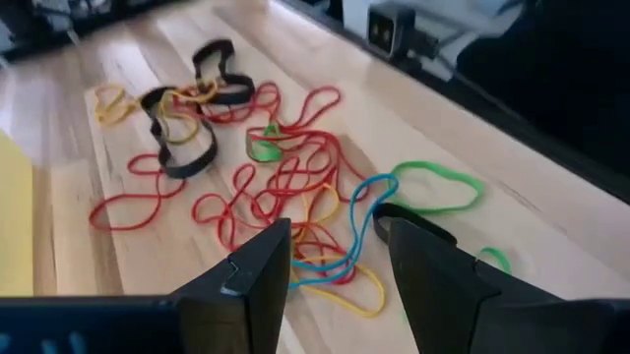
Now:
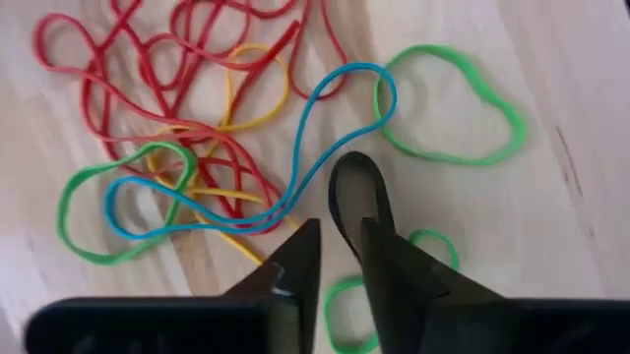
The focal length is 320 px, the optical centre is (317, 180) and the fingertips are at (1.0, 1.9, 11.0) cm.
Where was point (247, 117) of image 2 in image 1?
[318, 218]
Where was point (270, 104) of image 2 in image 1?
[330, 209]
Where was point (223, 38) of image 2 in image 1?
[297, 186]
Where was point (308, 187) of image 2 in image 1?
[365, 246]
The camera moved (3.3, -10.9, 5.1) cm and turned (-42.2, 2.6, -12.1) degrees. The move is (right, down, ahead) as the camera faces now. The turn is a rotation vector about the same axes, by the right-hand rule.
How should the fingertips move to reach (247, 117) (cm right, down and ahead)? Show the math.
Match in image 1: (318, 218)
Lens distortion: small
With the camera's turn undone = (318, 218) rotated by (42.2, -2.6, 12.1) degrees = (321, -48)
Parallax in y = -48 - 117 = -165 px
Pixels from centre = -48 - 180 = -228 px
Depth = (focal length * move down - pixels from centre * move ahead) / parallax = (320 * (-10.9) - (-228) * 5.1) / (-165) = (-3488 - (-1162.8)) / (-165) = -2325.2 / (-165) = 14.1 cm
Right of the camera = (x - centre x) * depth / focal length = (247 - 317) * 14.1 / 320 = -3.1 cm
Down from the camera = (y - centre y) * depth / focal length = (117 - 180) * 14.1 / 320 = -2.8 cm
Offset = (right, down, depth) - fingertips = (-3.1, -2.8, 14.1) - (1.0, 1.9, 11.0) = (-4.1, -4.7, 3.1) cm
Between the fingers? no
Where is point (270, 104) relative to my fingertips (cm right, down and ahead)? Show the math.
Match in image 1: (330, 209)
Lens distortion: small
With the camera's turn undone = (330, 209) rotated by (42.2, -2.6, 12.1) degrees = (338, -58)
Parallax in y = -58 - 104 = -162 px
Pixels from centre = -58 - 180 = -238 px
Depth = (focal length * move down - pixels from centre * move ahead) / parallax = (320 * (-10.9) - (-238) * 5.1) / (-162) = (-3488 - (-1213.8)) / (-162) = -2274.2 / (-162) = 14.0 cm
Right of the camera = (x - centre x) * depth / focal length = (270 - 317) * 14.0 / 320 = -2.1 cm
Down from the camera = (y - centre y) * depth / focal length = (104 - 180) * 14.0 / 320 = -3.3 cm
Offset = (right, down, depth) - fingertips = (-2.1, -3.3, 14.0) - (1.0, 1.9, 11.0) = (-3.1, -5.2, 3.0) cm
Between the fingers? no
